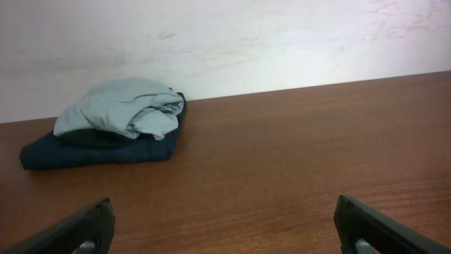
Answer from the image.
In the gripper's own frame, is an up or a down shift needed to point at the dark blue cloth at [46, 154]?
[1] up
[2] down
[2]
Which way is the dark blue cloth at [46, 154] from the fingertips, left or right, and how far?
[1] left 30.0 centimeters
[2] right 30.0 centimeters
[1]
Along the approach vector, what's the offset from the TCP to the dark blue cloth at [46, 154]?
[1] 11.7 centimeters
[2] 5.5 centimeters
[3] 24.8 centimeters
[3]
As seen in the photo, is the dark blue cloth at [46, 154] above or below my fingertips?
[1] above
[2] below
[1]
